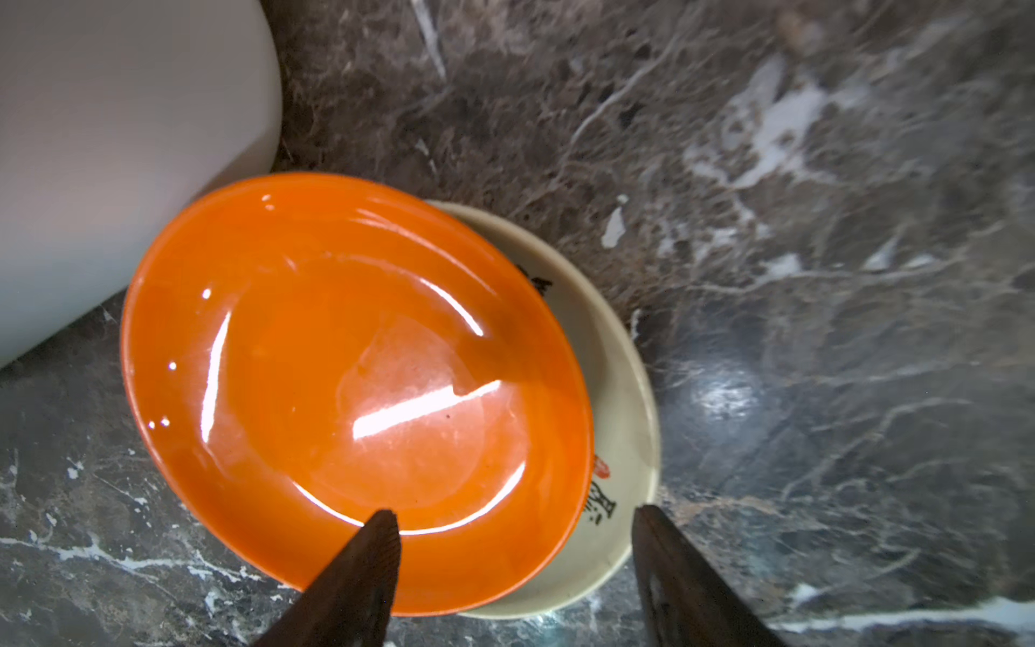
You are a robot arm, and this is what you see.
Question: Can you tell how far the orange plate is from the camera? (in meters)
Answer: About 0.128 meters.

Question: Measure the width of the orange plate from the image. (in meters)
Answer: About 0.142 meters.

